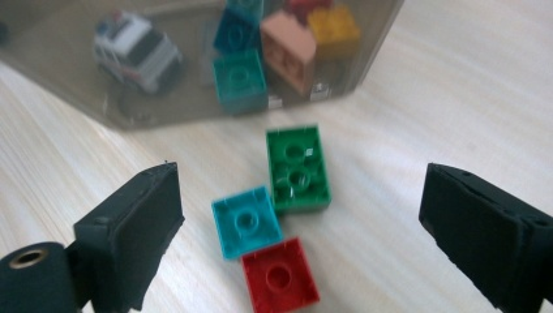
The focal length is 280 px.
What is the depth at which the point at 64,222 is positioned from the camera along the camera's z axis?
18.0cm

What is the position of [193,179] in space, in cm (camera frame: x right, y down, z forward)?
(-5.4, 1.5, 18.7)

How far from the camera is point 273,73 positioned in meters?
0.163

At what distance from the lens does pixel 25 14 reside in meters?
0.102

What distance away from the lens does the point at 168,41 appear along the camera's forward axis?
0.125 meters

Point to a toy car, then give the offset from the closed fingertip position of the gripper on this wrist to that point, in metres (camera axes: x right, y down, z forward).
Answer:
(137, 46), offset (-0.070, -0.055, 0.012)

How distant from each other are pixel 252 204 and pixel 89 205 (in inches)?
4.37

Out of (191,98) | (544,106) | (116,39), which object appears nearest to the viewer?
(116,39)

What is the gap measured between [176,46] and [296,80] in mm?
73

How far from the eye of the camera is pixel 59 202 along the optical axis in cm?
18.6

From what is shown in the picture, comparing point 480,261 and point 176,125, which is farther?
point 176,125

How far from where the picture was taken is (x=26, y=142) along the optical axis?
20.6 cm

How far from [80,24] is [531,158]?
0.256m

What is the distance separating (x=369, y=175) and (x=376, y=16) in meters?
0.093

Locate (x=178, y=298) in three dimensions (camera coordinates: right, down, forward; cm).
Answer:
(-5.5, 8.0, 15.9)

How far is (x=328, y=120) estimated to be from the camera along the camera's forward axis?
200 mm

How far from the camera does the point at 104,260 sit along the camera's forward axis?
2.37 inches

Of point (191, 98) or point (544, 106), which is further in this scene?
point (544, 106)
